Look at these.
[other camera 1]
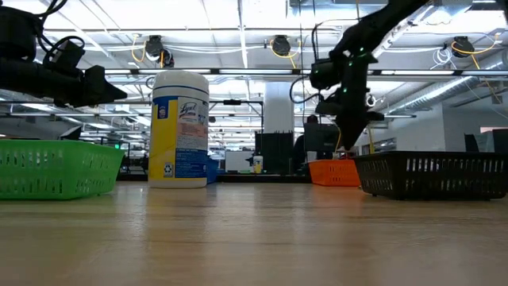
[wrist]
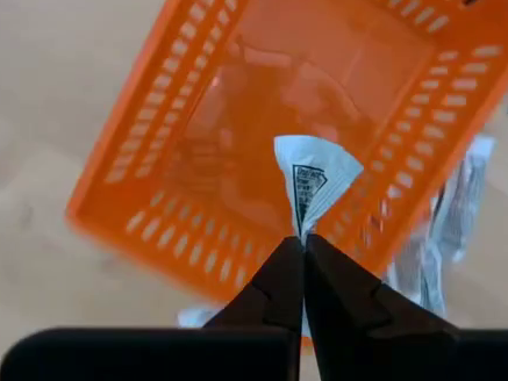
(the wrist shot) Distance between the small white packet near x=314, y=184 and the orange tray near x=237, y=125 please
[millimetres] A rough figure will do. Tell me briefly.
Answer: About 72 millimeters.
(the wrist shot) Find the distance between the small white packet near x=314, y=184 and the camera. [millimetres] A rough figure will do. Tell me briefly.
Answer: Its depth is about 118 millimeters.
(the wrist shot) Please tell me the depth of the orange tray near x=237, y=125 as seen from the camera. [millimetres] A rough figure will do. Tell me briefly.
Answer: 179 millimeters.
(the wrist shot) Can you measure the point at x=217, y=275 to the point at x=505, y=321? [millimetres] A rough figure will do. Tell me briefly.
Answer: roughly 159 millimeters
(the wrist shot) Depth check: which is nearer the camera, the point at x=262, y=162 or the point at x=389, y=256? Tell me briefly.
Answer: Should be the point at x=389, y=256.
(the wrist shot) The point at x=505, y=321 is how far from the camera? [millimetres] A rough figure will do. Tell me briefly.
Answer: 195 millimeters.
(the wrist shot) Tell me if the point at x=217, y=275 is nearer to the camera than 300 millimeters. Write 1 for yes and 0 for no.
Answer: 1
